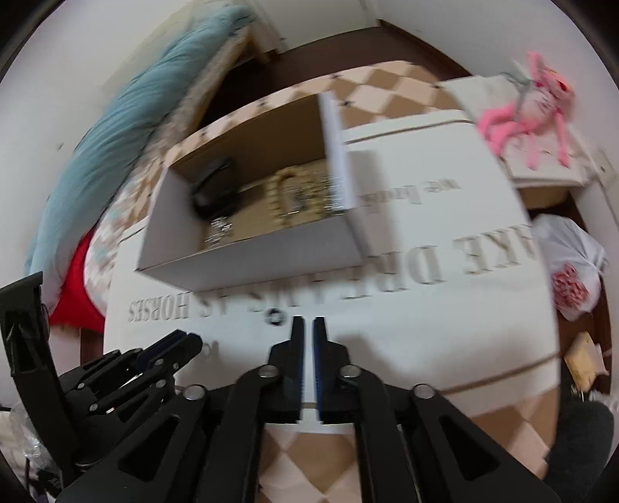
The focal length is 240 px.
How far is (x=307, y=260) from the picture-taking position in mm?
157

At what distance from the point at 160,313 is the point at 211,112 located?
1.74 meters

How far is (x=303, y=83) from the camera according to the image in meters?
0.29

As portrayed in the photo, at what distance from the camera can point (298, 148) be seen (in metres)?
0.20

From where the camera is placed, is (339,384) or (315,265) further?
(315,265)

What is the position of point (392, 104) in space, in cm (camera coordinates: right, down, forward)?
(9.5, -17.7, 21.2)

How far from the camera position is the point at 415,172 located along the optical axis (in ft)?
0.58

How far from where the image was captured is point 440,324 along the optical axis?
0.13 metres

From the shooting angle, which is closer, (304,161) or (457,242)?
(457,242)

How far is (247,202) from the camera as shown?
0.764 feet

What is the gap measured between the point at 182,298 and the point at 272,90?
1478mm

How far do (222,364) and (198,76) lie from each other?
0.96m

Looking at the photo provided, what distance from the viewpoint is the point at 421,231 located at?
6.25 inches

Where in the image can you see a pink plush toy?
(526, 113)

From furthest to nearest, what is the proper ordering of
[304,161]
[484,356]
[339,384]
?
[304,161] > [484,356] > [339,384]

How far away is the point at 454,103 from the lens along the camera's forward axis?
7.19 inches

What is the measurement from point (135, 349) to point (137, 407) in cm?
7.7

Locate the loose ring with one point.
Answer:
(276, 317)

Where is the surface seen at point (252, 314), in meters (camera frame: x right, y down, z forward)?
(-0.045, 0.042, 0.189)
